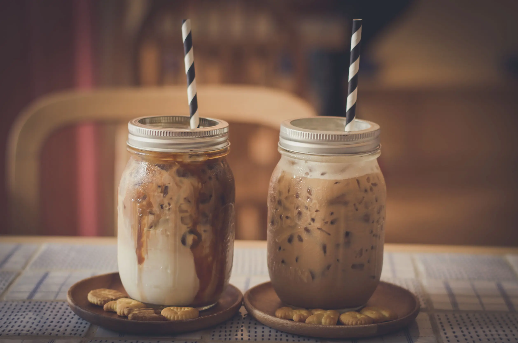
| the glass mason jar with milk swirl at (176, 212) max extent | 132 millimeters |
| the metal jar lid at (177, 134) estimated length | 67 millimeters |
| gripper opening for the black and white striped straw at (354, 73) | 5 millimeters |
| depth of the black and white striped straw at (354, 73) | 630 millimeters |
